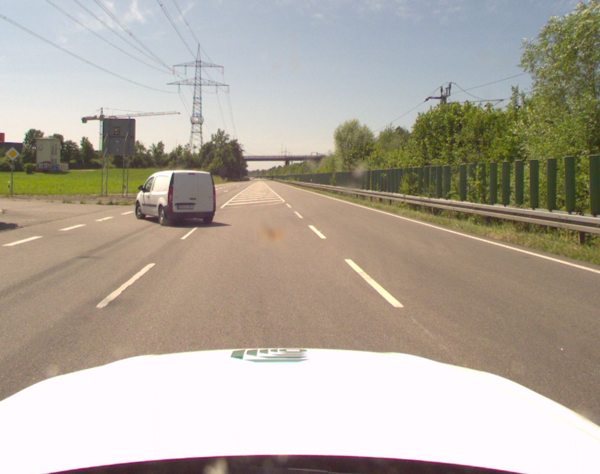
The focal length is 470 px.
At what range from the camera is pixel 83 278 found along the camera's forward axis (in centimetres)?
699

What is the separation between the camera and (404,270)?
7.79 m

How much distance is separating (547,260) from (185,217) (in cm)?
968

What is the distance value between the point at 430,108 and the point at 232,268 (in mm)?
21208

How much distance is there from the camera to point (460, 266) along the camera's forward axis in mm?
8088

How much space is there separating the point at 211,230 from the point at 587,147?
10.6 m

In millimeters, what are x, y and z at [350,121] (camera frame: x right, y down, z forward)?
(5111, -11925, 47706)

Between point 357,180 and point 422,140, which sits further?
point 357,180

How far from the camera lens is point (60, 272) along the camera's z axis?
24.3ft

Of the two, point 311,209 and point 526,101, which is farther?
point 311,209

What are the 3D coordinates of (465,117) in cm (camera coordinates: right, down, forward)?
(758, -556, 2176)

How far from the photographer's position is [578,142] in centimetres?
1343

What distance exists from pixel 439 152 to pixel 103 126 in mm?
22233

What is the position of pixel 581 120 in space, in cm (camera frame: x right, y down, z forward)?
(782, -328, 1341)

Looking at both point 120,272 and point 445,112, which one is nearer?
point 120,272

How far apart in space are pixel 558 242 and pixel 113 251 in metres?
9.36

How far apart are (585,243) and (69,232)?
489 inches

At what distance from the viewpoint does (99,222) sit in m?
15.3

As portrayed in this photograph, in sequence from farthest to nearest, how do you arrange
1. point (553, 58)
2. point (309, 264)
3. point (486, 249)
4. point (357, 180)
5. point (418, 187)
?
point (357, 180) → point (418, 187) → point (553, 58) → point (486, 249) → point (309, 264)

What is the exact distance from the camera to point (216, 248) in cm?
1022

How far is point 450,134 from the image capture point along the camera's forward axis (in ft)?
75.5

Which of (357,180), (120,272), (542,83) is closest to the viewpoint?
(120,272)

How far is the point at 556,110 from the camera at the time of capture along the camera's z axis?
15256mm
